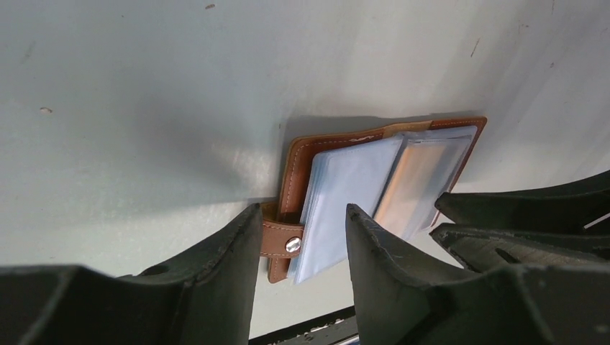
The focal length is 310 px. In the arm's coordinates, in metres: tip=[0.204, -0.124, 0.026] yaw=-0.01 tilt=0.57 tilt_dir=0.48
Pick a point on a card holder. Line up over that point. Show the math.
Card holder: pixel (283, 228)
Going straight down, the gripper lands at: (290, 194)
Gap right in the picture ≈ -0.008 m
Gap up in the picture ≈ -0.017 m
Picture right, in the arm's axes = (cos(yaw), sin(yaw)) = (cos(-0.01), sin(-0.01)) = (1.000, -0.010)
Picture up, in the arm's axes = (-sin(yaw), cos(yaw)) = (0.010, 1.000)
Move = gap right × picture right + gap up × picture up = -0.008 × (1.000, -0.010) + (-0.017) × (0.010, 1.000) = (-0.008, -0.017) m
Target = tip + move = (0.204, -0.124) + (-0.008, -0.017) = (0.196, -0.141) m
Distance to move = √((-0.008)² + (-0.017)²) = 0.019 m
Lined up already (within 0.02 m)? 0.019 < 0.02, so yes
